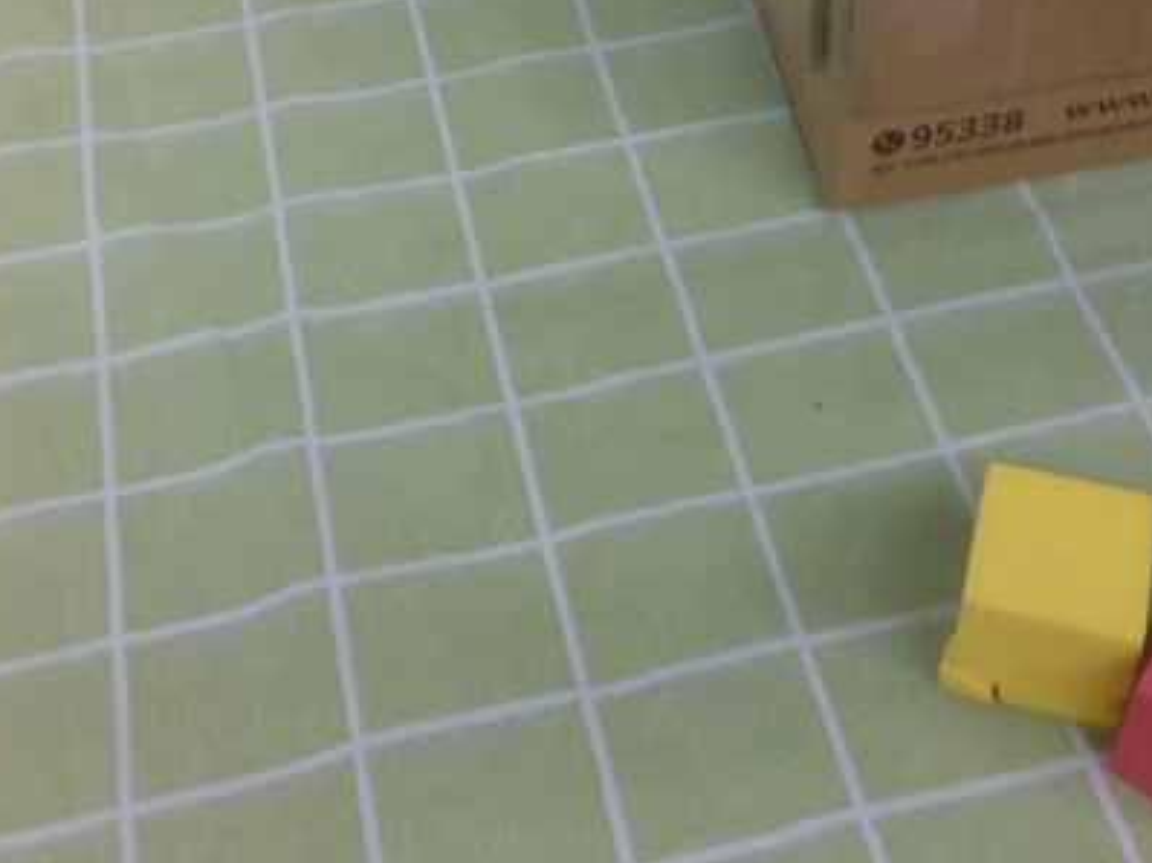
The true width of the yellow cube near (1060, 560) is 37 millimetres.
